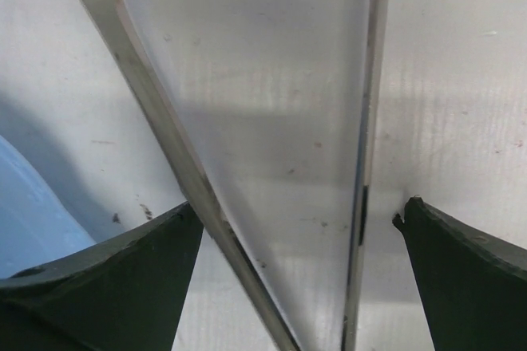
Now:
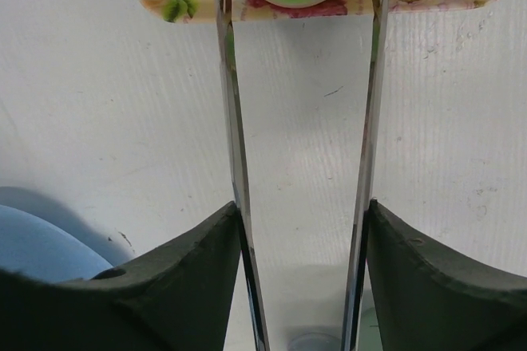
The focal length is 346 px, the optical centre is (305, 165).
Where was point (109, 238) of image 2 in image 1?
[116, 217]
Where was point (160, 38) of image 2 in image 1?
out of view
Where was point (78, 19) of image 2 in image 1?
out of view
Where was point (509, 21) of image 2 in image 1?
out of view
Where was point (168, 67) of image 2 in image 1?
out of view
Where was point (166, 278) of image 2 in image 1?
on the gripper
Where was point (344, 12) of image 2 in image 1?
out of view
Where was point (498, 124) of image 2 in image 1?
out of view
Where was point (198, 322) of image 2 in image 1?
on the gripper
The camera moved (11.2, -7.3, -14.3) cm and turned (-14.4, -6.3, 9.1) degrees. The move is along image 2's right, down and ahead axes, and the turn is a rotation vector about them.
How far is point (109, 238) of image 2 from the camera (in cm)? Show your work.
Same point in image 1: (116, 217)
Lens distortion: small
With the camera's turn undone = (116, 217) rotated by (14.4, 6.3, -9.1) degrees = (168, 154)
Disparity in y = 154 − 238 = -84 px
Pixels from centre = 154 − 165 = -11 px
Depth = (focal length × move down − pixels from centre × move ahead) / disparity = (346 × (-7.3) − (-11) × (-14.3)) / (-84) = (-2525.8 − 157.3) / (-84) = -2683.1 / (-84) = 31.9 cm
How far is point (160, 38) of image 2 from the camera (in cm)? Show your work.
Same point in image 1: out of view, so can't triangulate
Depth by eye ≈ 22.5 cm
